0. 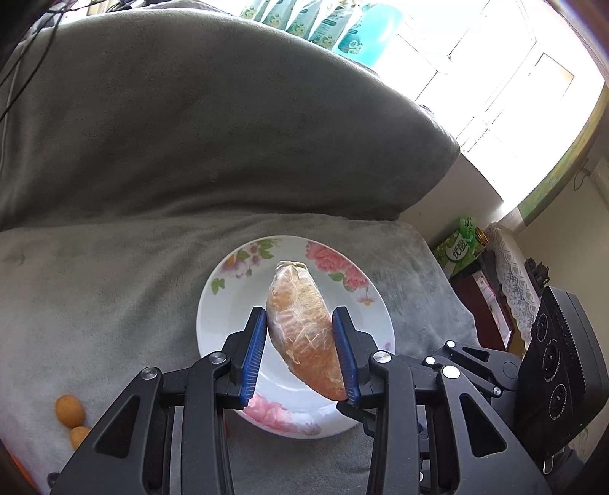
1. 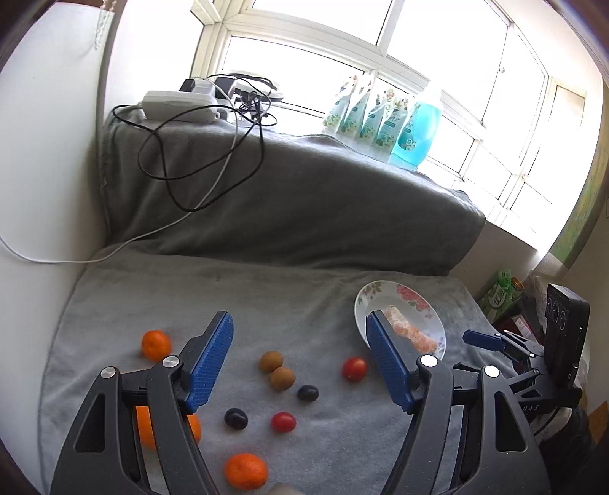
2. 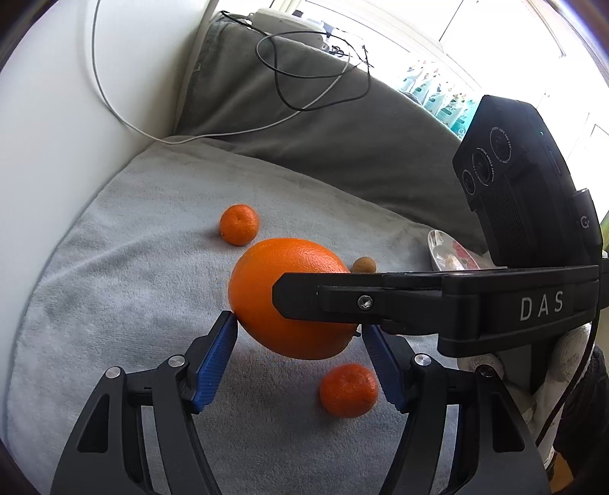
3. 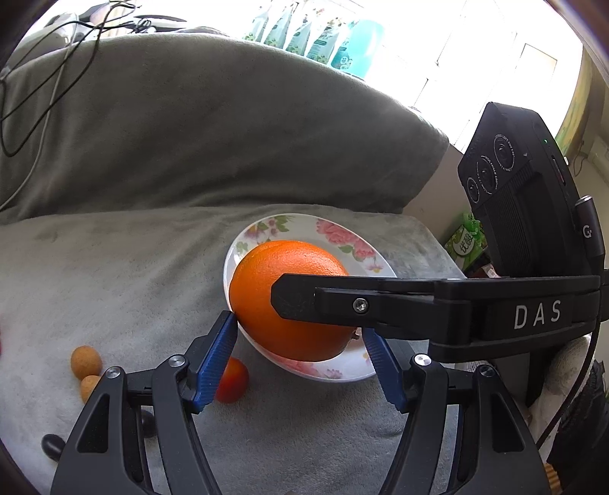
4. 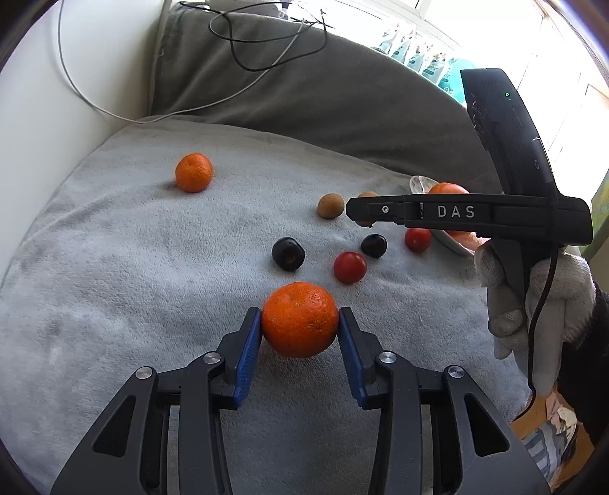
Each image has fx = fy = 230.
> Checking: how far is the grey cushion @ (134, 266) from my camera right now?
The depth is 12.7cm.
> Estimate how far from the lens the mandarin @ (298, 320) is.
Close to 10.1cm.
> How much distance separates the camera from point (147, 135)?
Looks like 23.4cm.
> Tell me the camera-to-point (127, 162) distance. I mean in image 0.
Point (127, 162) sits about 16.3cm away.
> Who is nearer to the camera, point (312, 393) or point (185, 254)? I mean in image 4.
Point (312, 393), I think.
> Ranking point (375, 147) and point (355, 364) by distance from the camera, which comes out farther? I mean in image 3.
The more distant is point (375, 147).
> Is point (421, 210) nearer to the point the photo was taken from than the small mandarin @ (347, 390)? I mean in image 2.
no
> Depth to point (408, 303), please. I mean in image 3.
Roughly 5.7cm.
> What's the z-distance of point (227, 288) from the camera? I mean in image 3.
Around 16.3cm.
